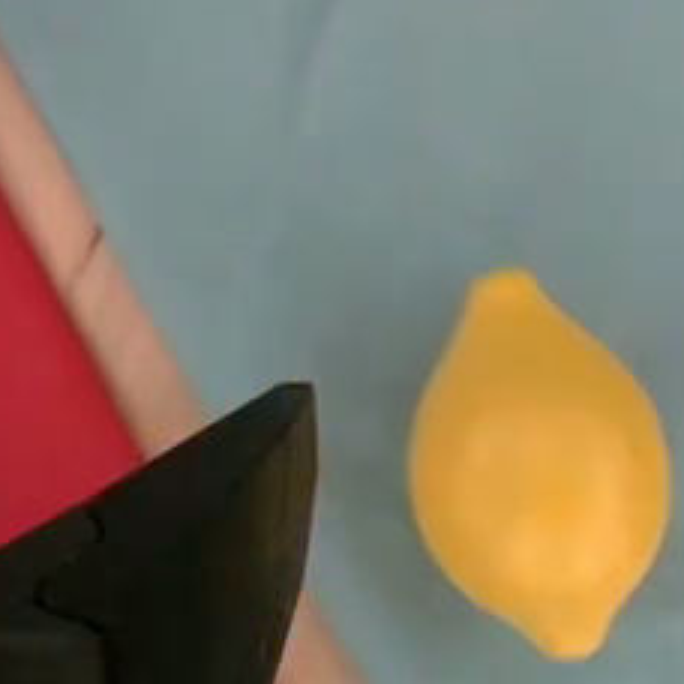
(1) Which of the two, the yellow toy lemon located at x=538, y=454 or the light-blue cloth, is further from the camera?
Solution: light-blue cloth
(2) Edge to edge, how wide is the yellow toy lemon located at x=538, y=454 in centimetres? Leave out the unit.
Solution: 4.6
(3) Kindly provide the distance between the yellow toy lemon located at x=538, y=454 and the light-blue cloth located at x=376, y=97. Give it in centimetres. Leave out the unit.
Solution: 7.5
